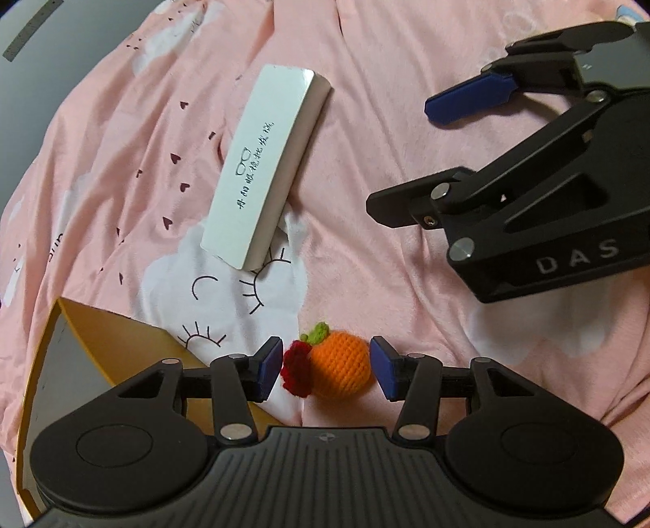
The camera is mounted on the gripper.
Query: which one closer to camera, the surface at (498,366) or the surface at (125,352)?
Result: surface at (498,366)
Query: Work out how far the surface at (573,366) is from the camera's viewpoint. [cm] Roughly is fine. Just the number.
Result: 12
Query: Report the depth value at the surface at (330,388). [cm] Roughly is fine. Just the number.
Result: 17
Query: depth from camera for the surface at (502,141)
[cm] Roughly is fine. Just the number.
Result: 14
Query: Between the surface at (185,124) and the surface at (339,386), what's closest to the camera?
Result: surface at (339,386)
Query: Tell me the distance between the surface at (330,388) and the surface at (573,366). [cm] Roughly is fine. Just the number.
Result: 14
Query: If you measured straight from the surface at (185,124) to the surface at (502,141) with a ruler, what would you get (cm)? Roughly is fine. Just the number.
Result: 32
